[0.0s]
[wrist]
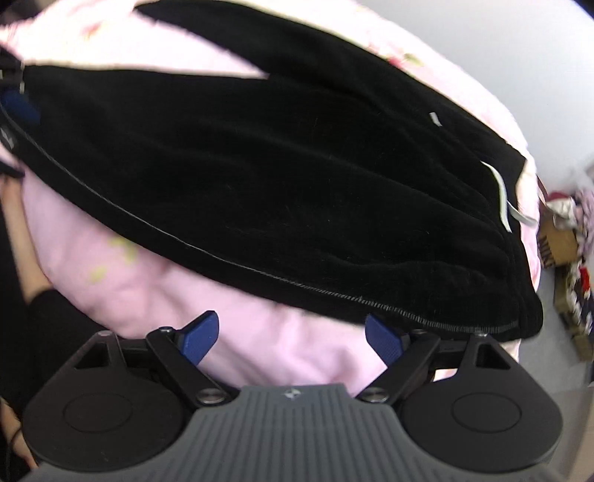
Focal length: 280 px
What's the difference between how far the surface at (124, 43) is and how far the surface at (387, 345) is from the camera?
13.7cm
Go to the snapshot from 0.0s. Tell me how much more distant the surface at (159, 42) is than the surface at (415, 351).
17.0cm
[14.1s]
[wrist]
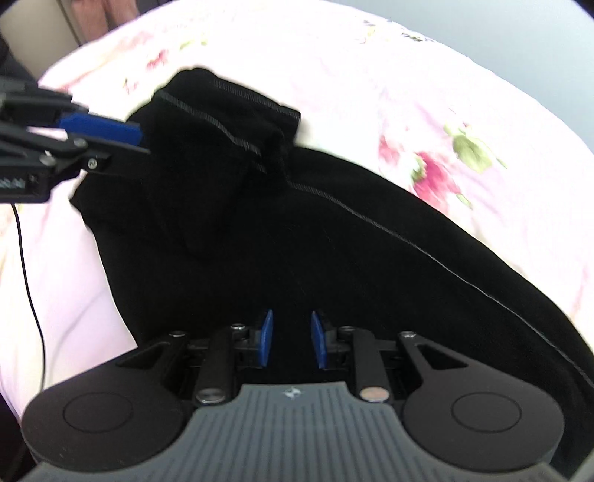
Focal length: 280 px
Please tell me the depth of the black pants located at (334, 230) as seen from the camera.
22.3cm
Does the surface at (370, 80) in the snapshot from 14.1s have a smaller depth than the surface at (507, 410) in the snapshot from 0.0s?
no
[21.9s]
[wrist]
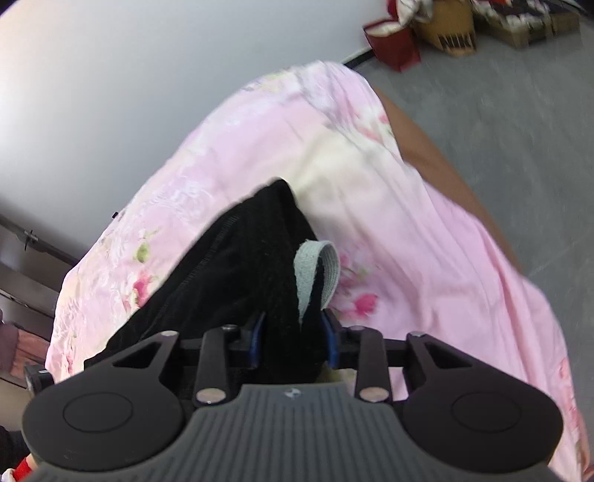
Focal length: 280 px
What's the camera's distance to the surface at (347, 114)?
40.5cm
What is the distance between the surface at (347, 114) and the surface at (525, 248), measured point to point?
74.0cm
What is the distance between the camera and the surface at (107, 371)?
5.7cm
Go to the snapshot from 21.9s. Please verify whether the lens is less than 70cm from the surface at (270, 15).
no
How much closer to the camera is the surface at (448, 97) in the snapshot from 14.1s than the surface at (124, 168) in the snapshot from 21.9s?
134.5cm
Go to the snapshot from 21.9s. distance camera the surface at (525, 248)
67.4cm
